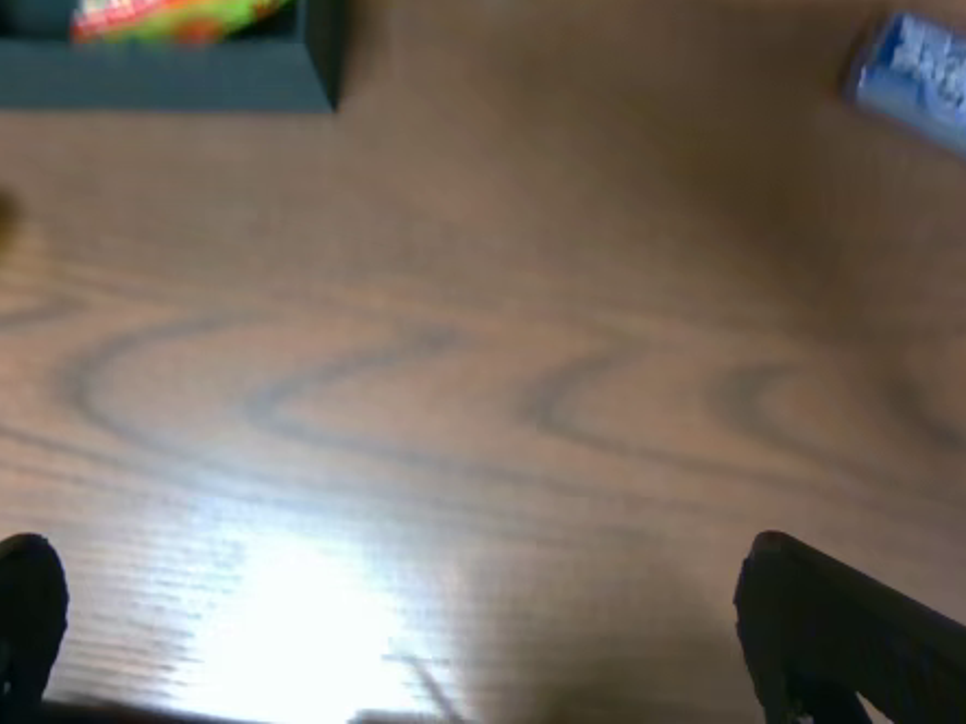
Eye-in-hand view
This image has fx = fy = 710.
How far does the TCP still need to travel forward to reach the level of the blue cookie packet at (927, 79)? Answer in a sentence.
The along-axis distance from the fingertips to the blue cookie packet at (927, 79) works out to 0.267 m.
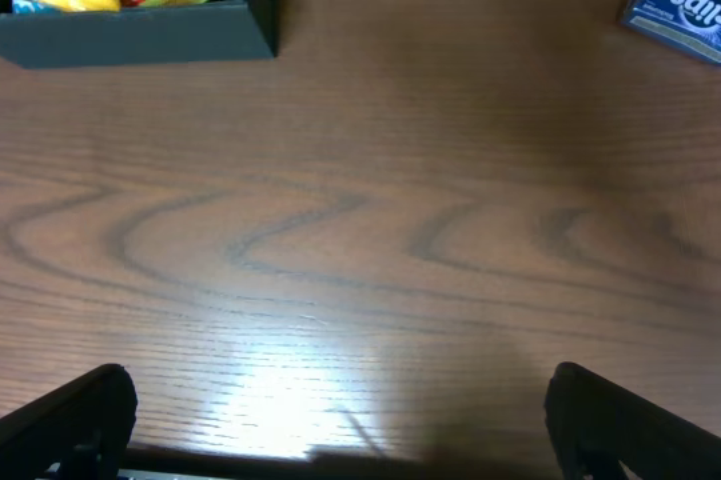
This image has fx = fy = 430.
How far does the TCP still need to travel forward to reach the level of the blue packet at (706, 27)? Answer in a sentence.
The along-axis distance from the fingertips to the blue packet at (706, 27) works out to 0.246 m.
